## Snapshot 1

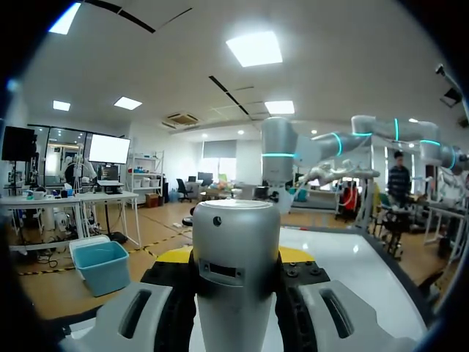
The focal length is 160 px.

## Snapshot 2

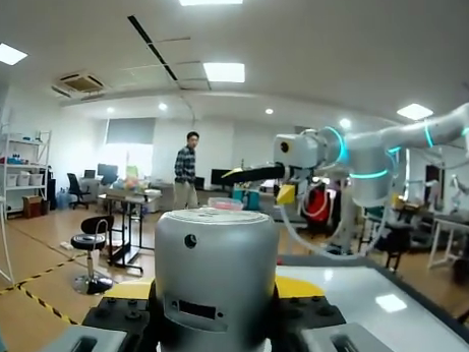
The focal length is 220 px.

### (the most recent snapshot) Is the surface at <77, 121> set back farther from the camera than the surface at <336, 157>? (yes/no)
Yes.

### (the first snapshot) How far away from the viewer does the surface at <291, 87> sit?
7.5 feet.

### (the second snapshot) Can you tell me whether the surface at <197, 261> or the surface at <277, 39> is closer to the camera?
The surface at <197, 261>.

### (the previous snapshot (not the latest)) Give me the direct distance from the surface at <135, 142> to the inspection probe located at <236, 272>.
16.9 feet.

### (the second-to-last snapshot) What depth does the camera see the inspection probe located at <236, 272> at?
0.2 feet.

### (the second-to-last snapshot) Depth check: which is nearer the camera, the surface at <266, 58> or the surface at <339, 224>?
The surface at <266, 58>.

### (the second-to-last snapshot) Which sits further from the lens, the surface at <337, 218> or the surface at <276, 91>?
The surface at <337, 218>.

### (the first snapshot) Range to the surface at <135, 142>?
12.9 feet.

